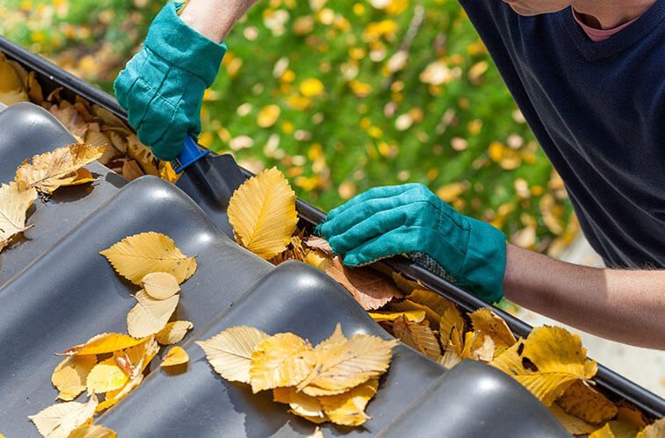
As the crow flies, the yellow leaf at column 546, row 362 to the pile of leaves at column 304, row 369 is 0.25 metres.
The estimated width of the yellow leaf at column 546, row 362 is 0.08 metres.
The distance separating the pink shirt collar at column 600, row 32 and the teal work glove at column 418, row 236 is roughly 0.35 metres.
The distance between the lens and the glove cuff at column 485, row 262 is 1.35 metres.
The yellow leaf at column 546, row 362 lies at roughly 1.16 metres from the camera.
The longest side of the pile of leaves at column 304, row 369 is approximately 0.18 metres.
